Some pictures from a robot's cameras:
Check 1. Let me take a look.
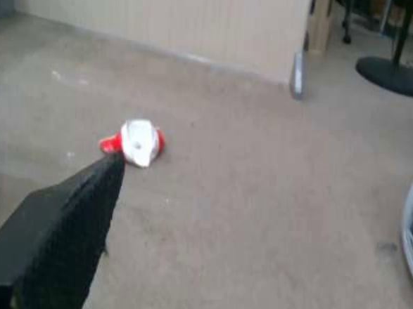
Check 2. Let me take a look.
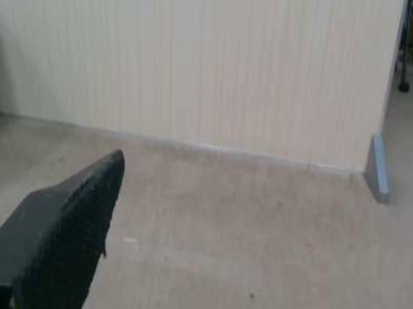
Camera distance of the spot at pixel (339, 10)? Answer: 3.1 feet
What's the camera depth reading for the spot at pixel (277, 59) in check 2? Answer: 3.3 feet
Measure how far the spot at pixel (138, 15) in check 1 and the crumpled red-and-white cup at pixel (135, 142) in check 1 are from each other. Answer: 2.7 feet
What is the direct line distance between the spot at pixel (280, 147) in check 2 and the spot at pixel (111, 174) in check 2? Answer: 3.4 feet
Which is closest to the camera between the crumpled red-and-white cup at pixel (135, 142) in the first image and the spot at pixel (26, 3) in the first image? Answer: The crumpled red-and-white cup at pixel (135, 142) in the first image
